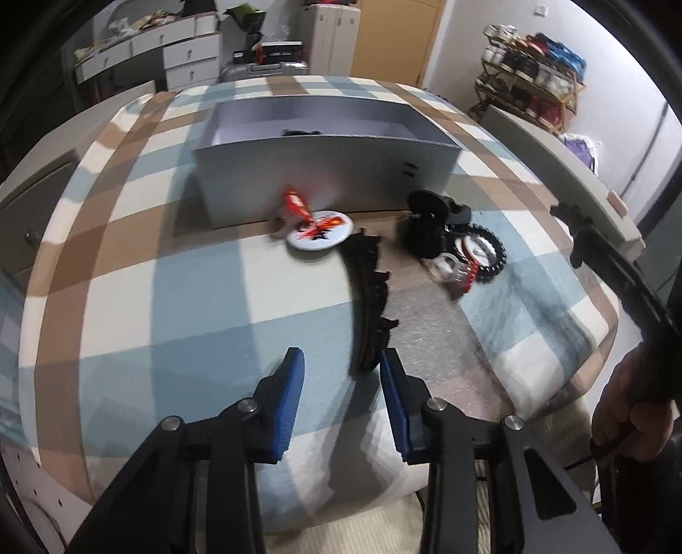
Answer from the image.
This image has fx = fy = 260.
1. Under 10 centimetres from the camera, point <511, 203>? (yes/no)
No.
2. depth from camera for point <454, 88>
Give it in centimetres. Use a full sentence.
Measured from the camera, point <454, 88> is 158.5 centimetres away.
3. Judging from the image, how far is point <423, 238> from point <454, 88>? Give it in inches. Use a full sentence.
The distance of point <423, 238> from point <454, 88> is about 94.1 inches.
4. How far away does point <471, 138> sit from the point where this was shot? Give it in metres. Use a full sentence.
The camera is separated from point <471, 138> by 0.352 metres.
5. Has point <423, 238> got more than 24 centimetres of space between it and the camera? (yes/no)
No.
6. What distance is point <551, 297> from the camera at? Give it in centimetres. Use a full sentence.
Looking through the camera, point <551, 297> is about 18.0 centimetres away.
